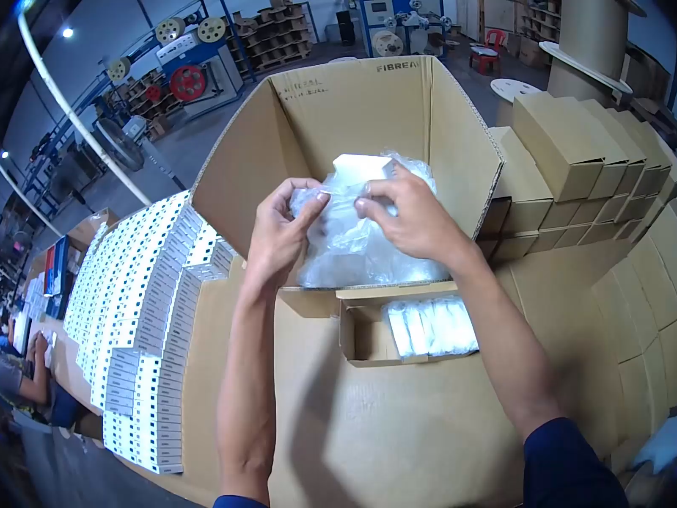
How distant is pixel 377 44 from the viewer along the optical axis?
2.688 metres

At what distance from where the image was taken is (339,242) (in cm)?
31.9

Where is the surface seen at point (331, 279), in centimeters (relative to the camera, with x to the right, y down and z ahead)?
(-1.1, 4.5, 45.3)

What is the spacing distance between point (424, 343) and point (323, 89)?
461 millimetres

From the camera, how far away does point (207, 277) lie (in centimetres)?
63.5

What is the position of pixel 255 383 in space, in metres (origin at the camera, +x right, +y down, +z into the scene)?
(-0.095, 0.147, 0.262)

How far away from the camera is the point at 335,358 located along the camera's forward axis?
0.481 meters

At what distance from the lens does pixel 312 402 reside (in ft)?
1.447

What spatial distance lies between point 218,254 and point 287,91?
1.345 ft

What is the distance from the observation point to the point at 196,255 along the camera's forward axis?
592 mm

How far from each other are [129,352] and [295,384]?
0.391 m

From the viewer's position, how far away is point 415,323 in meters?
0.398

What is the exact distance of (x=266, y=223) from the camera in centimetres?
27.9

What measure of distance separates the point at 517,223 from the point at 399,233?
34.0 centimetres

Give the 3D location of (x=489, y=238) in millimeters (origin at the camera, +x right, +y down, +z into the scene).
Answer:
(300, -31, 457)

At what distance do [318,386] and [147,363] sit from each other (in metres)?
0.416

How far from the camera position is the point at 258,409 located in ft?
0.841

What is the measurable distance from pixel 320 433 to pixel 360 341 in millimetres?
202
